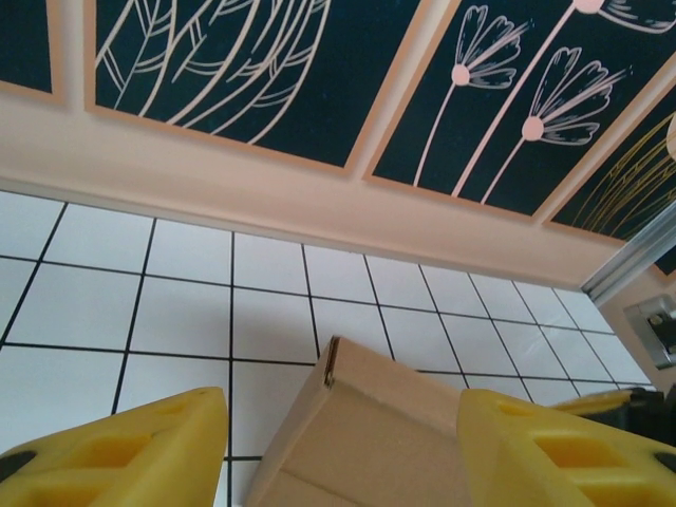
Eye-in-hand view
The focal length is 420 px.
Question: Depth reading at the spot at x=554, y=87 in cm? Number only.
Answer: 54.1

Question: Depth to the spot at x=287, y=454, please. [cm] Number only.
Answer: 29.4

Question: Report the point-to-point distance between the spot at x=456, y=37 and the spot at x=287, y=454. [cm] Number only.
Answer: 46.6

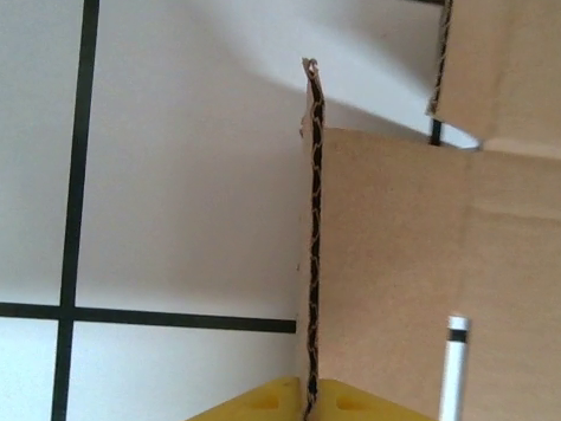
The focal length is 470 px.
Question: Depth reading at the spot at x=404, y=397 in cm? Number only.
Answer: 13.9

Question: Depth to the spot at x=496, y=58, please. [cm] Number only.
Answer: 14.2

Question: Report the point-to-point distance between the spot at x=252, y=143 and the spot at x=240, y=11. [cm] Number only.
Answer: 3.7

